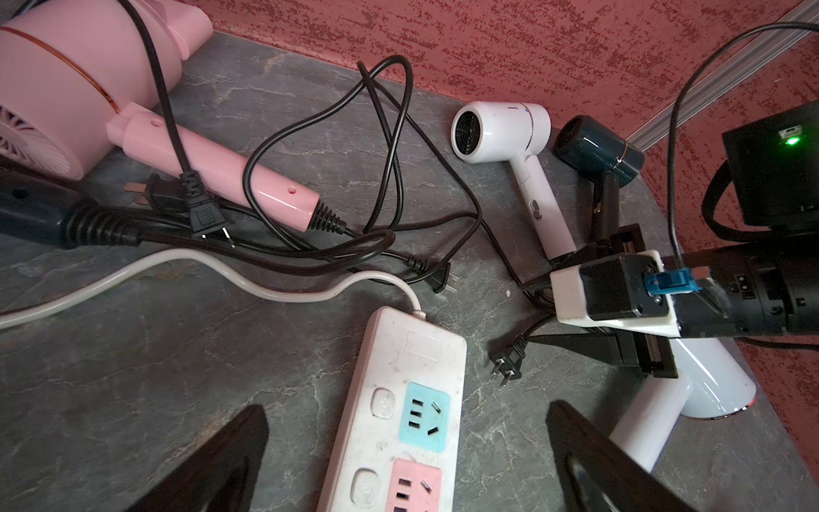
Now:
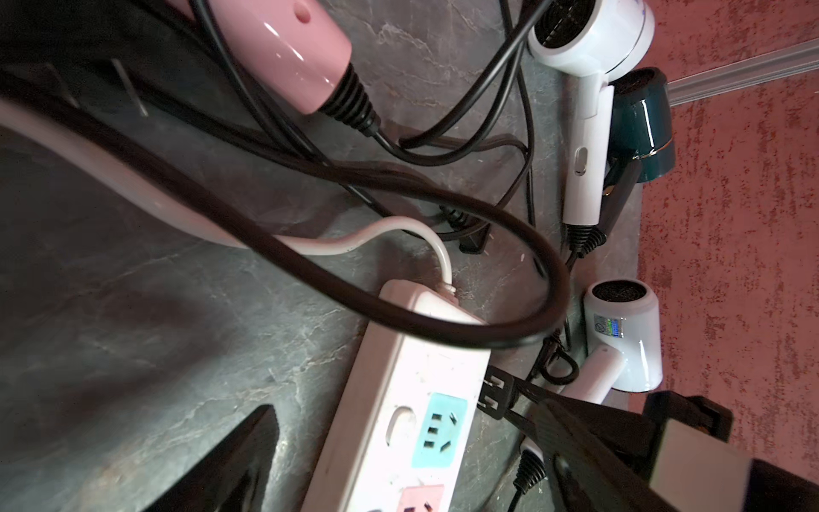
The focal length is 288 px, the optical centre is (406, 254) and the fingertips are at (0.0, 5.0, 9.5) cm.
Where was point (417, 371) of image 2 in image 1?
[390, 362]
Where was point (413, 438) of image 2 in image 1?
[396, 414]
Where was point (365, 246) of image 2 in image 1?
[352, 295]
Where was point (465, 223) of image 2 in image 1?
[425, 269]
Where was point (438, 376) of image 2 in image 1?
[411, 369]
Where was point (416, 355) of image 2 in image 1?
[387, 350]
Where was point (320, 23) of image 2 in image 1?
[301, 191]
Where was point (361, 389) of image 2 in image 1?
[353, 382]
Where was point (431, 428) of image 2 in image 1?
[413, 411]
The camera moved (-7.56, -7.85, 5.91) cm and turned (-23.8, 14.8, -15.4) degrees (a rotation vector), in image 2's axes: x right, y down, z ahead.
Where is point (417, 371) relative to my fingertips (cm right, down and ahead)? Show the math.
Match in image 1: (390, 362)
Lens distortion: small
Corrected for the turn = (390, 362) rotated by (23.8, -14.8, 15.4) degrees = (303, 223)
Shift in y = 223 - 371 = -148 px
Pixels from centre = 223 - 254 = -31 px
Depth = (focal length · move down - pixels from centre · move ahead) / shift = (288 · (-7.85) - (-31) · 5.91) / (-148) = (-2260.8 - (-183.21)) / (-148) = -2077.59 / (-148) = 14.0 cm
Right of the camera ≈ 0.6 cm
Down from the camera ≈ 5.4 cm
Offset = (right, down, depth) - fingertips = (0.6, 5.4, 14.0) - (0.0, 5.0, 9.5) = (0.6, 0.4, 4.5) cm
Would the fingertips close on that exact spot? no
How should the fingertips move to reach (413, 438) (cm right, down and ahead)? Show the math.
Match in image 1: (396, 414)
Lens distortion: small
Corrected for the turn = (396, 414) rotated by (23.8, -14.8, 15.4) degrees = (300, 269)
Shift in y = 269 - 438 = -169 px
Pixels from centre = 269 - 254 = 15 px
Depth = (focal length · move down - pixels from centre · move ahead) / shift = (288 · (-7.85) - 15 · 5.91) / (-169) = (-2260.8 - 88.65) / (-169) = -2349.45 / (-169) = 13.9 cm
Right of the camera ≈ 0.3 cm
Down from the camera ≈ 8.3 cm
Offset = (right, down, depth) - fingertips = (0.3, 8.3, 13.9) - (0.0, 5.0, 9.5) = (0.3, 3.3, 4.4) cm
Would the fingertips close on that exact spot? no
